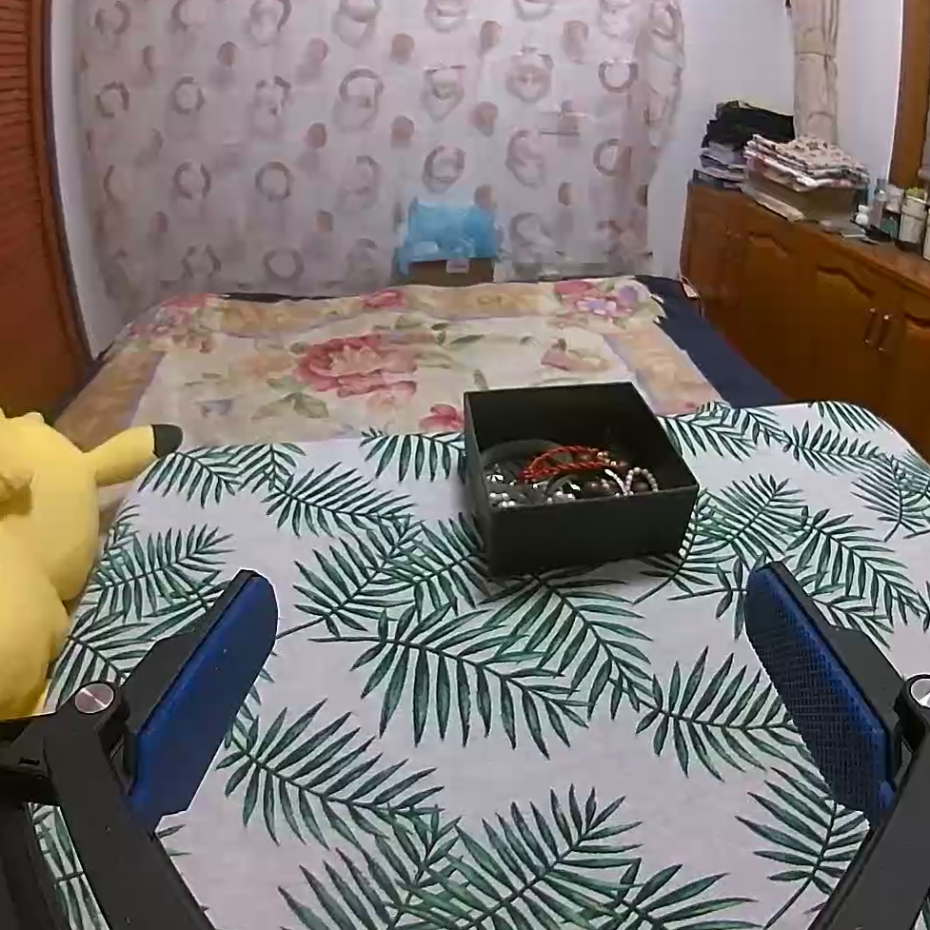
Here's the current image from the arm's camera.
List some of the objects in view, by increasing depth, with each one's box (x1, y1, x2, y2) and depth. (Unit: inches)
1. red bead bracelet: [519, 445, 626, 483], 16.4 in
2. black box: [464, 383, 699, 576], 17.5 in
3. floral bedspread: [56, 278, 718, 446], 45.0 in
4. wooden cabinet: [803, 246, 896, 407], 57.2 in
5. folded clothes stack: [744, 135, 867, 191], 61.6 in
6. wooden cabinet: [736, 216, 813, 399], 71.3 in

